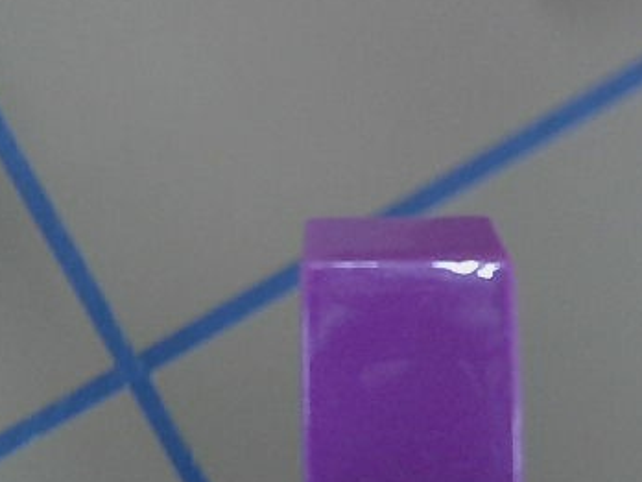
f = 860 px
From where the camera is, is point (347,364) the more distant one compared to point (148,143)? (Y/N)
N
Determine whether point (609,451) is positioned at a distance of less than 0.5m from the camera. (Y/N)
Y
Depth reading at point (628,12)? Tell me briefly.
In this image, the depth of point (628,12) is roughly 0.354m.
